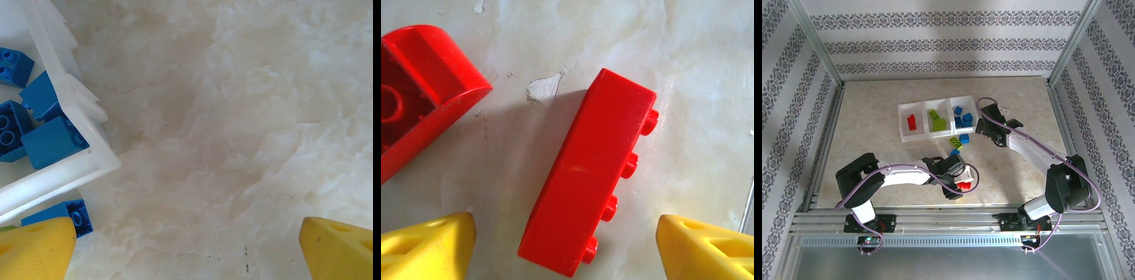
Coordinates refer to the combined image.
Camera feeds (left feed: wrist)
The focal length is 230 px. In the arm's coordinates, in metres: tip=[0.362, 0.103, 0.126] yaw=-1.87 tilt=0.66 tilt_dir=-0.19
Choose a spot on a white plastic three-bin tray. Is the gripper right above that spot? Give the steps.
White plastic three-bin tray: at (64, 175)
Spot straight below the gripper: (198, 207)
Offset right in the image ≈ -0.105 m
Offset up in the image ≈ 0.027 m
Image right, in the arm's axes = (cos(yaw), sin(yaw)) = (cos(-1.87), sin(-1.87)) = (-0.295, -0.956)
Image up, in the arm's axes = (-sin(yaw), cos(yaw)) = (0.956, -0.295)
Move = offset right × image right + offset up × image up = -0.105 × (-0.295, -0.956) + 0.027 × (0.956, -0.295) = (0.057, 0.092) m
New position = tip + move = (0.362, 0.103) + (0.057, 0.092) = (0.419, 0.195) m
Length of the move = √(0.057² + 0.092²) = 0.108 m
Lined up (within 0.02 m)? 0.108 ≥ 0.02, so no
